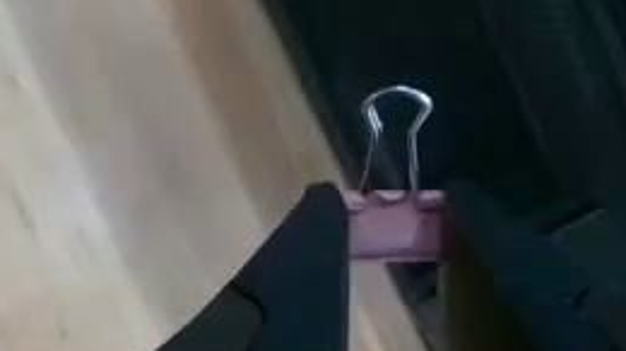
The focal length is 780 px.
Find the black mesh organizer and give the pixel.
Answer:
(591, 13)

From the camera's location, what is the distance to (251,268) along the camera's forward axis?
80 millimetres

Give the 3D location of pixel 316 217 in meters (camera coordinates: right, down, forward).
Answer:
(0.000, 0.005, 0.094)

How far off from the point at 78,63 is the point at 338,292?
0.179 meters

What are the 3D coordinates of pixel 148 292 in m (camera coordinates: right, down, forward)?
(-0.052, 0.036, 0.252)

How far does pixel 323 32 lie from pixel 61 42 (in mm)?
79

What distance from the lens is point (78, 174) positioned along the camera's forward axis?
0.240 meters

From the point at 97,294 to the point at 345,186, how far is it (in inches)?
3.34

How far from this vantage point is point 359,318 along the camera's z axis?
0.268 meters

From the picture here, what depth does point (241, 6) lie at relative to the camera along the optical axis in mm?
238

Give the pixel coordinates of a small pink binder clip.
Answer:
[396, 224]

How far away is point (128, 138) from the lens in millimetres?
240

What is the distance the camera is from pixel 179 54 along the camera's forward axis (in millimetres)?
238

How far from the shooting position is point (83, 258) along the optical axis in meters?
0.246

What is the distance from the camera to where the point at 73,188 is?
241 mm

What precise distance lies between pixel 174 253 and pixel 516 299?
0.622ft
